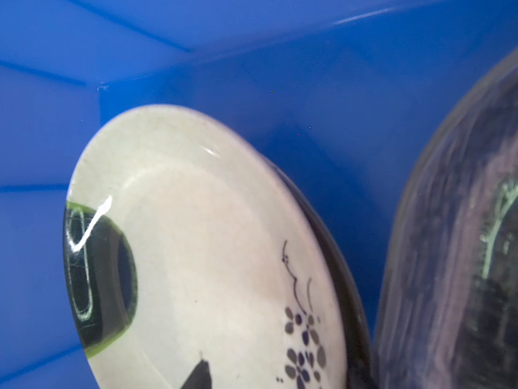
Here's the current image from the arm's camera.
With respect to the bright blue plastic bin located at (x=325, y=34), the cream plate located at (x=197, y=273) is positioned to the left in the frame.
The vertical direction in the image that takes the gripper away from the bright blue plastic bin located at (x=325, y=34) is down.
